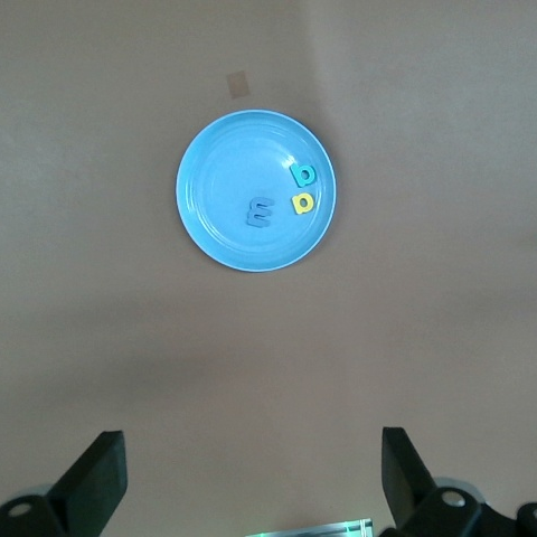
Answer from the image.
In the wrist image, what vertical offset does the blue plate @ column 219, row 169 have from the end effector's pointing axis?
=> Just 159 millimetres up.
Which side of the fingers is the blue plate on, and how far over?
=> Roughly 71 millimetres to the left.
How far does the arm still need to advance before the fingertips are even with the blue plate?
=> Approximately 398 millimetres.
